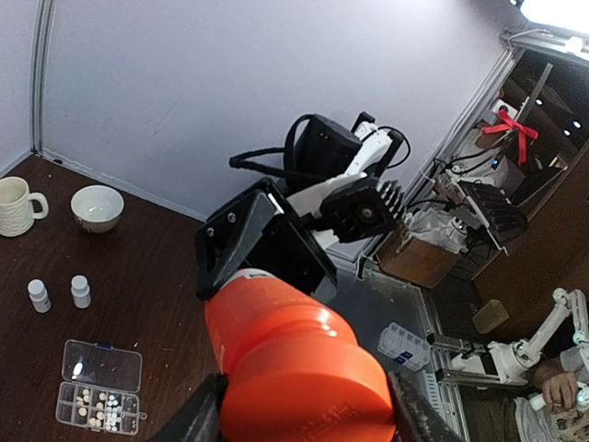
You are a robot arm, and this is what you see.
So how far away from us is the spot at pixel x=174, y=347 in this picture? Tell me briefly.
Looks like 19.1 inches.
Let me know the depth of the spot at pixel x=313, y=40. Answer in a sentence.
It's roughly 21.7 inches from the lens.
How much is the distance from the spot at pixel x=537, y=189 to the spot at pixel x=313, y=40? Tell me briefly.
116.4 inches
